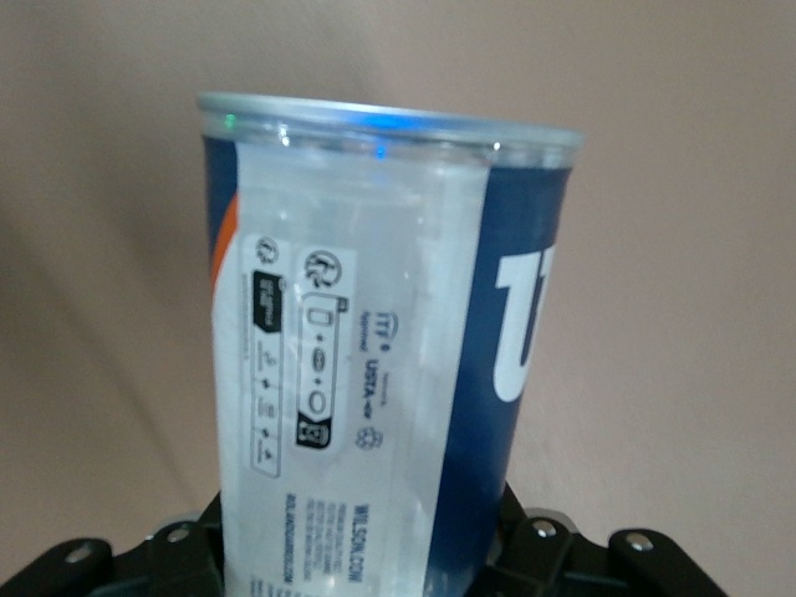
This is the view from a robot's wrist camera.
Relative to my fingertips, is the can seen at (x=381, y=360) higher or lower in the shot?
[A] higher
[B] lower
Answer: A
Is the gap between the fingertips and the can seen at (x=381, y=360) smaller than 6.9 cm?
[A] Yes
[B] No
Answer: B
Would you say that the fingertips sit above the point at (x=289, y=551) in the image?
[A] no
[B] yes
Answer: B
